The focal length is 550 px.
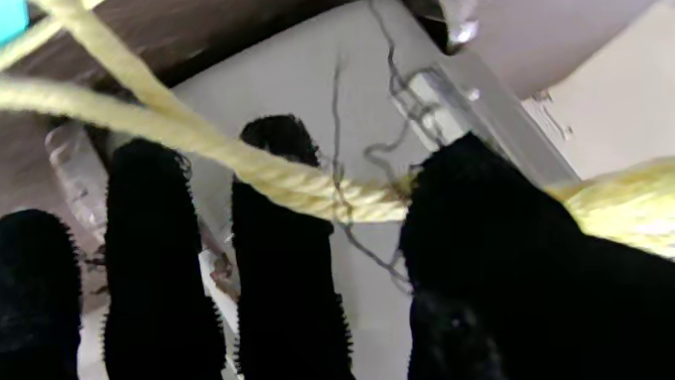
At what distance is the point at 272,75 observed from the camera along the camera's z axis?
240 mm

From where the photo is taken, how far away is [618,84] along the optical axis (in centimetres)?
85.3

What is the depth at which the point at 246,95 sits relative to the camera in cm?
23.5

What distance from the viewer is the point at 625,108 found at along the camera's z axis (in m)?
0.850

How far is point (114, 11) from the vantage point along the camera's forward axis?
0.628ft

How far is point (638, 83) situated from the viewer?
33.74 inches

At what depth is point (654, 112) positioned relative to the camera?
0.854 meters
